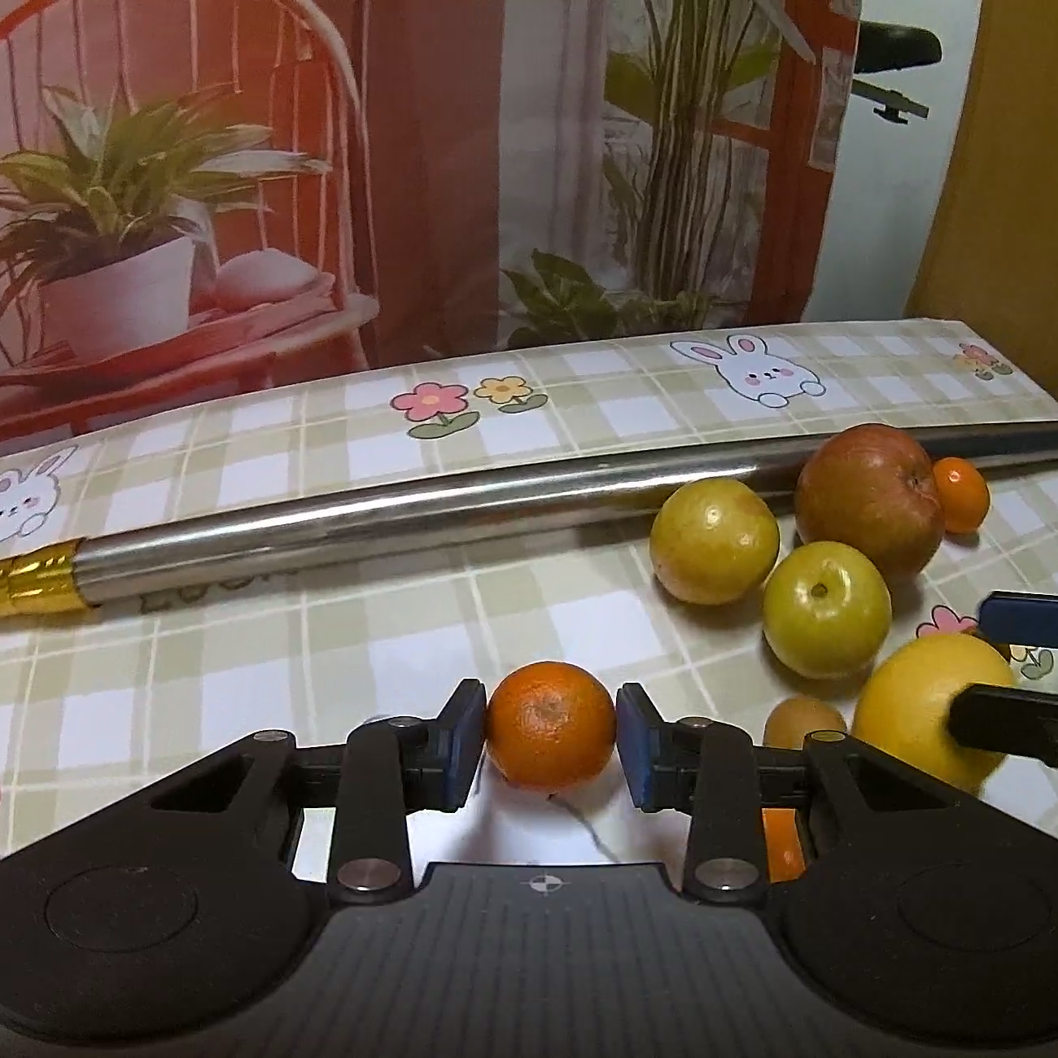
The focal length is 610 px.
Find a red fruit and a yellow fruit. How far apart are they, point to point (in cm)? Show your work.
Red fruit: at (868, 494), depth ~ 18.4 cm
Yellow fruit: at (714, 538), depth ~ 18.6 cm
Offset in the image plane ~ 5.7 cm
Depth offset = 18.6 - 18.4 = 0.2 cm
Total distance = sqrt(offset in the image plane**2 + depth offset**2) = sqrt(5.7**2 + 0.2**2) = 5.7 cm
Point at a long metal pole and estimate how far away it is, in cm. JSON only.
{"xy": [566, 494], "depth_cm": 21.6}
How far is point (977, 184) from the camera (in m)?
0.364
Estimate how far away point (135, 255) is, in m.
0.329
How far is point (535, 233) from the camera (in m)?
0.458
